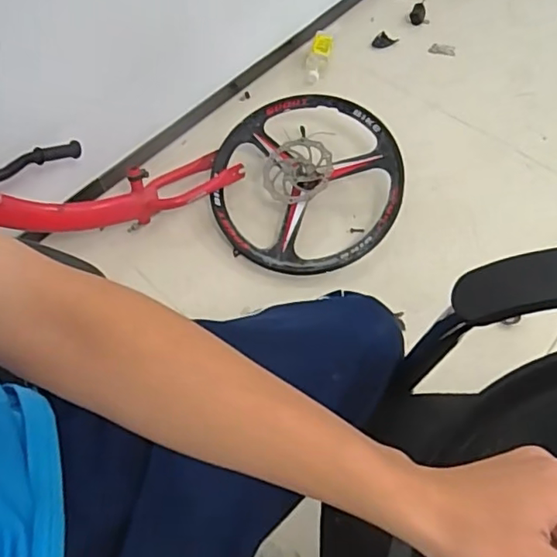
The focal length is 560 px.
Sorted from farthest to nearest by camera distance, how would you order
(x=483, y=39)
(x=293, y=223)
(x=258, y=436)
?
(x=483, y=39)
(x=293, y=223)
(x=258, y=436)

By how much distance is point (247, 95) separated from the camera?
1.419 metres

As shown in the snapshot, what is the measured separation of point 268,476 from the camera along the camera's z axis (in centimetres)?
35.8

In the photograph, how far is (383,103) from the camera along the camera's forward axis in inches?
50.32

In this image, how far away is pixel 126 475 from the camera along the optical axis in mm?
443

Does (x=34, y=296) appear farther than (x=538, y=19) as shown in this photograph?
No

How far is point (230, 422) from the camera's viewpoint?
0.340 m

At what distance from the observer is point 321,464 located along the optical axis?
1.117 feet

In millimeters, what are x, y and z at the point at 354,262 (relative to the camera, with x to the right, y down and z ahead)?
(152, -37, 1133)

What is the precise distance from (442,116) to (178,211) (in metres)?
0.659

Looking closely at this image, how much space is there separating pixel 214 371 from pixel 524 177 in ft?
3.443

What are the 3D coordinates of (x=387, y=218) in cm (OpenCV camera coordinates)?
(22.3, -12.6, 113.7)

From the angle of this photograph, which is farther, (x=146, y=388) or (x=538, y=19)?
(x=538, y=19)

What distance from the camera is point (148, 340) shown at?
332 mm

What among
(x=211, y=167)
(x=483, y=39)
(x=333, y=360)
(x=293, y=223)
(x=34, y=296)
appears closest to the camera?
(x=34, y=296)

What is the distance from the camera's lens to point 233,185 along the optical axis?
128.0cm

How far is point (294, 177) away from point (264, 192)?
0.356ft

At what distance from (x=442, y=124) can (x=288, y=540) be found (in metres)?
0.904

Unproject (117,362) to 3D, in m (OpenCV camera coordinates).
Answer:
(-0.090, 0.045, 0.329)

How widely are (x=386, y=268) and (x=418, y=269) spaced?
0.065 meters

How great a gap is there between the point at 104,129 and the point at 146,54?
18.9cm

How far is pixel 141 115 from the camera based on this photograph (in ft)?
4.017

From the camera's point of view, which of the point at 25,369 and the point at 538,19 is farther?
the point at 538,19
